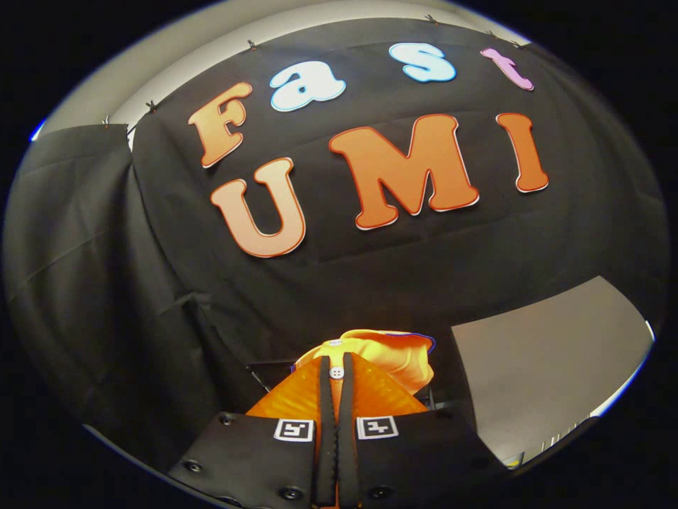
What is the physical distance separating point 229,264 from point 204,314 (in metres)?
0.25

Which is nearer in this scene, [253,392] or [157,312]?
[157,312]

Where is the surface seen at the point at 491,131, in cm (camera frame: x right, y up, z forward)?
(46.5, 43.4, 46.5)

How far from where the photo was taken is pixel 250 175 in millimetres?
628

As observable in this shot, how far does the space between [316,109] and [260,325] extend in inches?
35.61

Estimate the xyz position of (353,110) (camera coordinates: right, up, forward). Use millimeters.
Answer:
(42, 467, 517)

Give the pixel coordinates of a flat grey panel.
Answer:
(548,368)

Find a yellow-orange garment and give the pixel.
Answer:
(396, 357)

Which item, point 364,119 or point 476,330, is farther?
point 364,119

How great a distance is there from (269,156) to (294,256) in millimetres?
365

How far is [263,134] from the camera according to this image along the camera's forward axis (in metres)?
0.58

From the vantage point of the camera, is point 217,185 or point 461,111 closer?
point 461,111

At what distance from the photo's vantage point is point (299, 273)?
0.72m

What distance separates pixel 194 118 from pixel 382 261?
3.047 ft

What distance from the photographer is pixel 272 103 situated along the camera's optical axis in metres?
0.53

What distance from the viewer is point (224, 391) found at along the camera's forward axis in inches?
26.02

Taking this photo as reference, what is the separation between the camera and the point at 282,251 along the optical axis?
0.70 meters

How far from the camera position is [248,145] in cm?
59.4

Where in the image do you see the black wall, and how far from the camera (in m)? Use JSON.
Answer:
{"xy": [372, 283], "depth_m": 0.699}

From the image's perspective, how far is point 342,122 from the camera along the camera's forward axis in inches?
21.04
